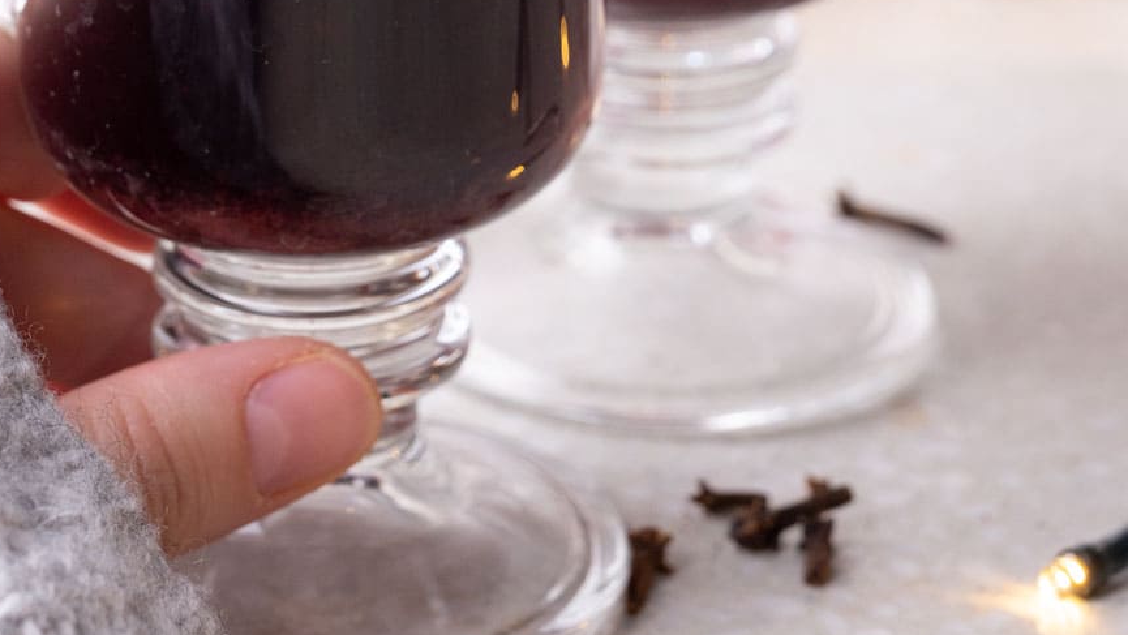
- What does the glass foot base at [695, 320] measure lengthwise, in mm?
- 59mm
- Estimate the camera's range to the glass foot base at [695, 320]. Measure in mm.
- 510mm
